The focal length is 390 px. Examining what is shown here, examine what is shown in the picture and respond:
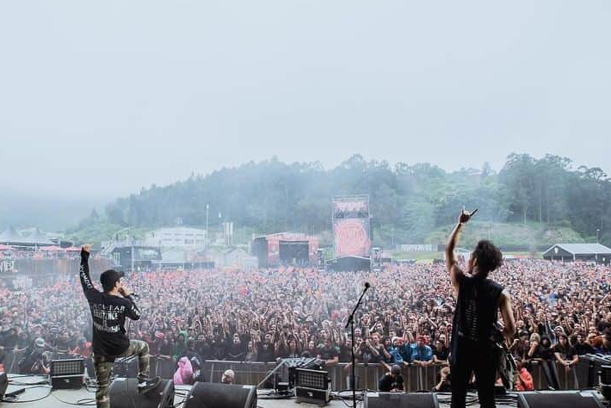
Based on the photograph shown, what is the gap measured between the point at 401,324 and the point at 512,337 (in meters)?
5.76

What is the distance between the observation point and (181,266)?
59.1 ft

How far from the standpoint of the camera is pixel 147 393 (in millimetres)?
4150

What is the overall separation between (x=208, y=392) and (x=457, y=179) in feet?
47.2

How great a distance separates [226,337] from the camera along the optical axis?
26.5ft

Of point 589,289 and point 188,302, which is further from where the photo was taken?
point 188,302

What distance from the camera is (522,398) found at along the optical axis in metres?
3.64

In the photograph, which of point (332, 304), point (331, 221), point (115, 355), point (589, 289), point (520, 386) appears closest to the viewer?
point (115, 355)

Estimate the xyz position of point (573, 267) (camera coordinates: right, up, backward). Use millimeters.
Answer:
(7747, -1862, -11158)

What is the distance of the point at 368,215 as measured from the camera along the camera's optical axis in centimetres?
1606

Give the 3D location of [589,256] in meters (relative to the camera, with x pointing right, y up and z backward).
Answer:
(8.12, -1.52, -11.06)

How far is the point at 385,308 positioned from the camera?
32.4 ft

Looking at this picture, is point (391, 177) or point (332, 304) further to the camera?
point (391, 177)

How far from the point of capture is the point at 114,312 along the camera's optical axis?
3.76m

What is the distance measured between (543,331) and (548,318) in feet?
4.00

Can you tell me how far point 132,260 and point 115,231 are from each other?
2.61 m

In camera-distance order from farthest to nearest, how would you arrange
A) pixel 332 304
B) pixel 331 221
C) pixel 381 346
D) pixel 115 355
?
pixel 331 221
pixel 332 304
pixel 381 346
pixel 115 355

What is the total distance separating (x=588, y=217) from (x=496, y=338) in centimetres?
1112

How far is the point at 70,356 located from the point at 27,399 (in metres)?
2.36

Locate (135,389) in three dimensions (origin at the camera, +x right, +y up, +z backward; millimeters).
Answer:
(-1845, -2025, -4177)

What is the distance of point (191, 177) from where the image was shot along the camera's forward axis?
22.4 meters

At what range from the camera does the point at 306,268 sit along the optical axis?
55.1ft

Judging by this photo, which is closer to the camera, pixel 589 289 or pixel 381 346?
pixel 381 346
